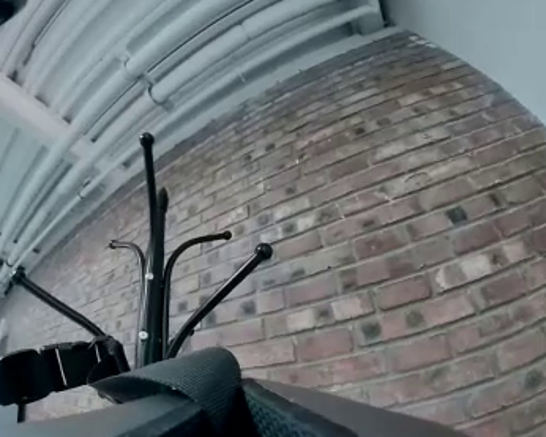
[request] How far off is pixel [371, 227] from whoever took this picture (cm)?
[reply] Close to 53.5 cm.
[request] So how far away from us is pixel [232, 48] in this picture (cm)?
[reply] I'd say 88.9 cm.
[request] Depth-wise, which is further back, pixel [117, 268] or pixel [377, 179]?
[reply] Farther: pixel [117, 268]
[request] Where along the depth axis is pixel [97, 163], counting from the camera (cm)?
[reply] 112.2 cm.
[request] Estimate how far from the lens pixel [202, 221] is. I need it in cm.
[reply] Maybe 78.7 cm.
